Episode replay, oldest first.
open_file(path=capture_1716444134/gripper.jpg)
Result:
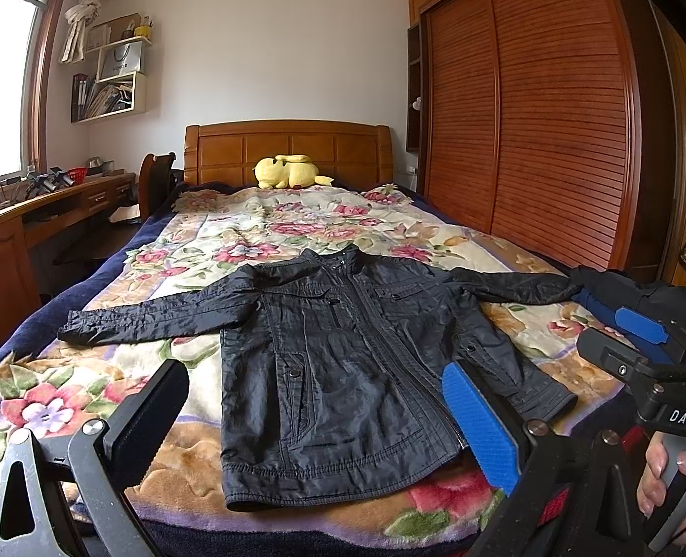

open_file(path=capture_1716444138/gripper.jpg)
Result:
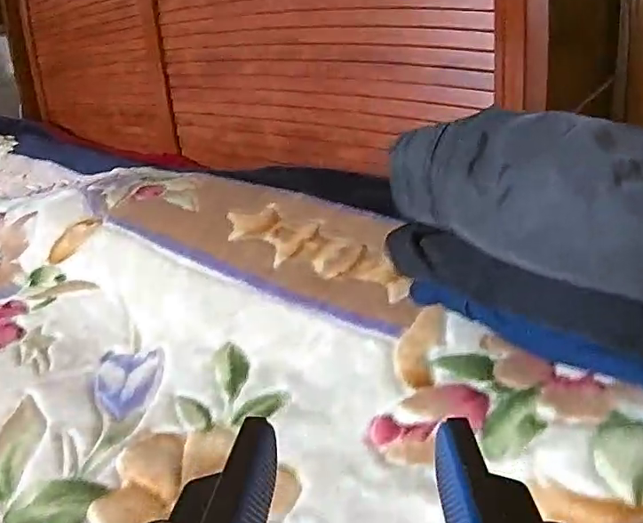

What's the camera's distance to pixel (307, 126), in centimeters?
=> Approximately 81.1 centimeters.
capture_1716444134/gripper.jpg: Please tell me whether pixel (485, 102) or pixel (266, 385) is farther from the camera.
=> Pixel (485, 102).
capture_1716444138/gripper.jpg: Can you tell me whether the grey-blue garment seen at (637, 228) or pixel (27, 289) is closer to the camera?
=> The grey-blue garment seen at (637, 228).
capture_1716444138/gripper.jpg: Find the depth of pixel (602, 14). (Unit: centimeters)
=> Approximately 72.8 centimeters.
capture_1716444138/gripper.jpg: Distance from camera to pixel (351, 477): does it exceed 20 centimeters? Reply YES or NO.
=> YES.
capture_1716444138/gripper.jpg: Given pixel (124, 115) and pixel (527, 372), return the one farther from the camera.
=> Pixel (124, 115).
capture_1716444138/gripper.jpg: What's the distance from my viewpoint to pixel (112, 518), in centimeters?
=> Approximately 35.1 centimeters.
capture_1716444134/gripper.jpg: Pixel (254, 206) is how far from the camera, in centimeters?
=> Approximately 149.2 centimeters.
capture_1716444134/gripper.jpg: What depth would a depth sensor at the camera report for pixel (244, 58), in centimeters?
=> Approximately 161.9 centimeters.
